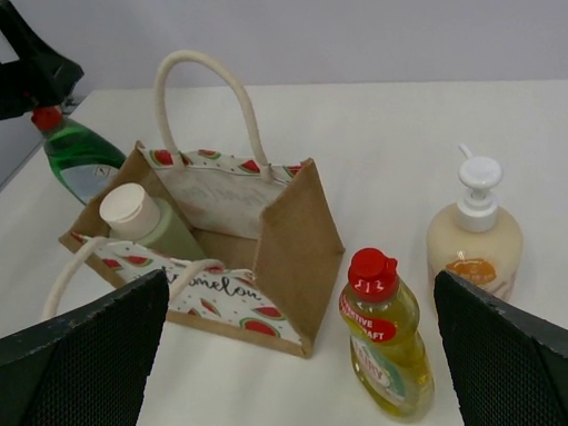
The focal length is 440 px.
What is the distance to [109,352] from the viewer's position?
0.350 ft

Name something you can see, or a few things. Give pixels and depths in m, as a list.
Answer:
- white lid (123, 204): 0.429 m
- yellow-green bottle (386, 336): 0.274 m
- cream pump bottle (475, 245): 0.331 m

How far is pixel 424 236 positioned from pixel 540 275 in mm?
128

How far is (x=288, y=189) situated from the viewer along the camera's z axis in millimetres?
383

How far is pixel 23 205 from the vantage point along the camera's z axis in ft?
2.45

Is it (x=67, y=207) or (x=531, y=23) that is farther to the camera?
(x=67, y=207)

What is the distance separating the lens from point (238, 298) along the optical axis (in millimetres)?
424

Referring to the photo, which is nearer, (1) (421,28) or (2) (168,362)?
(2) (168,362)

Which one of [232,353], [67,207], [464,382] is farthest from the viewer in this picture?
[67,207]

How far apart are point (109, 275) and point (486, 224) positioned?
37.0 centimetres

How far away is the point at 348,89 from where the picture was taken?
0.72 metres

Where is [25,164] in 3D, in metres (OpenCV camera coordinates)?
(-0.511, -0.097, 0.886)

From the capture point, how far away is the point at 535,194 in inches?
19.41

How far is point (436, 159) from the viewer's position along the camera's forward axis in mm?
568

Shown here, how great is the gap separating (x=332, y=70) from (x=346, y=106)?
2.95 inches

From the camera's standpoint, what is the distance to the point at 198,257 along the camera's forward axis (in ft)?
1.67

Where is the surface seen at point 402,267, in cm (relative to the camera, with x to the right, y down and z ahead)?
(13.3, 6.1, 48.0)

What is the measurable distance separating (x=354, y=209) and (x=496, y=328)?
45.5cm
